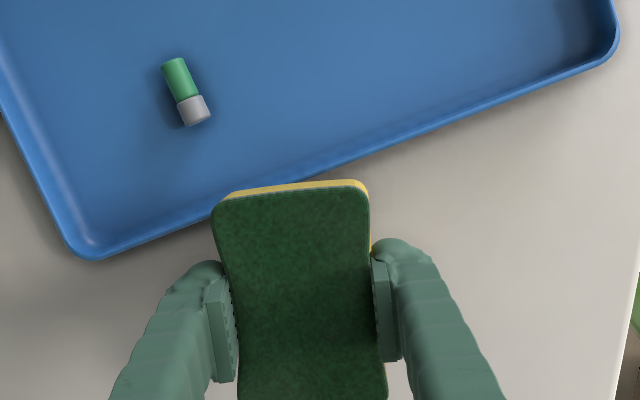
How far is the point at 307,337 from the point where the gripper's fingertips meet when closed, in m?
0.017

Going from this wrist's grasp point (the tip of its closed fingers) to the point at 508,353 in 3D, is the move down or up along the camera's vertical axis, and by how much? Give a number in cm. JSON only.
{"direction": "down", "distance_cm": 4.3}

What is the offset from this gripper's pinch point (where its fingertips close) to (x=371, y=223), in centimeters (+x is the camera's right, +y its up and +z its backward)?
(3.5, 3.0, -5.9)

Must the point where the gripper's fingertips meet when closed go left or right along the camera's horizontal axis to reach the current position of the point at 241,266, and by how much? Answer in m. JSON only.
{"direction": "left", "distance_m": 0.024}

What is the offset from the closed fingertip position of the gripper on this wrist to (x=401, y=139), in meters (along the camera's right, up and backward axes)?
(0.047, 0.072, -0.031)

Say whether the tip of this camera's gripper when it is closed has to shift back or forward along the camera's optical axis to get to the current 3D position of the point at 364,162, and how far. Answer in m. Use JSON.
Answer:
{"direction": "forward", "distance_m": 0.053}

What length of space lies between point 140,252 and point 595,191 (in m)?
0.246

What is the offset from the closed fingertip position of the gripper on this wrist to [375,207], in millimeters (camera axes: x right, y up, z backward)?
(37, 38, -57)

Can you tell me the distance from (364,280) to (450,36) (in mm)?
134

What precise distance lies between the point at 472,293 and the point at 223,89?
6.77 inches

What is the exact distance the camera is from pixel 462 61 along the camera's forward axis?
0.270 meters

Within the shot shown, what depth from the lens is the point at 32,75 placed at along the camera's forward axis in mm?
277

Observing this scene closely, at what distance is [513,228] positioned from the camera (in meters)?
0.287

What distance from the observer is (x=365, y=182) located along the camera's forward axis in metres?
0.285

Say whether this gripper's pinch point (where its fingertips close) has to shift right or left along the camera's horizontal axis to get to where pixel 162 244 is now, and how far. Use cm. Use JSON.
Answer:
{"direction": "left", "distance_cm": 7.9}

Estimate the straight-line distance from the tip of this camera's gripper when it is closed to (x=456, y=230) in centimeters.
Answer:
10.2

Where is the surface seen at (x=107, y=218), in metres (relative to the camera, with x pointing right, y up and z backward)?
(-0.114, -0.010, -0.289)

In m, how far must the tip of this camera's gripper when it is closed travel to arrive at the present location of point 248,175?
0.082

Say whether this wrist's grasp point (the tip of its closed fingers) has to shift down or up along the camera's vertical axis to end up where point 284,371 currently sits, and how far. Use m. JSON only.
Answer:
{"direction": "down", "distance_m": 0.029}

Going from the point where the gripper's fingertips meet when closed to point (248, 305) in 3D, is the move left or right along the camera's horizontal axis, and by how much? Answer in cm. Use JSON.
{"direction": "left", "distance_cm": 2.2}
